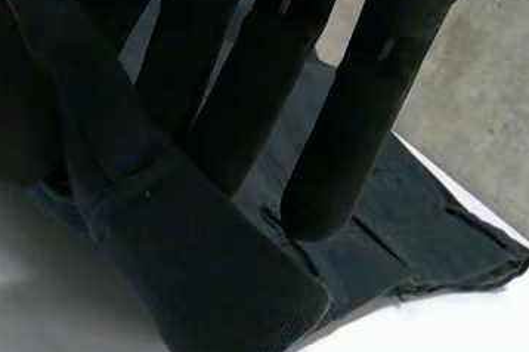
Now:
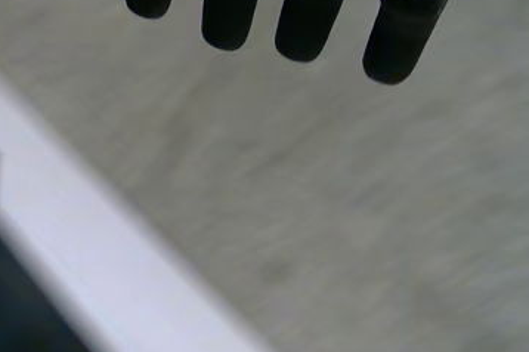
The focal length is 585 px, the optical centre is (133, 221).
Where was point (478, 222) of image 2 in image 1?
out of view
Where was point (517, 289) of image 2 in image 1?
out of view
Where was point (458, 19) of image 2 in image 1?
out of view
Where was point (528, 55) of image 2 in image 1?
out of view
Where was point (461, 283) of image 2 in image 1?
out of view
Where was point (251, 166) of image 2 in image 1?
out of view
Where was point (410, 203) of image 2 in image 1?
out of view
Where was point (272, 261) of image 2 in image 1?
out of view
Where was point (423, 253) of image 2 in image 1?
out of view
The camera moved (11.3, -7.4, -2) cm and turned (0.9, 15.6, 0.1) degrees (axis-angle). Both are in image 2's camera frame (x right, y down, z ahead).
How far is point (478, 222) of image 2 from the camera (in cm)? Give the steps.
Same point in image 1: out of view, so can't triangulate
Depth ≈ 52.7 cm
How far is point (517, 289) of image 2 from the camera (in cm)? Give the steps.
Same point in image 1: out of view, so can't triangulate
Depth ≈ 51.9 cm
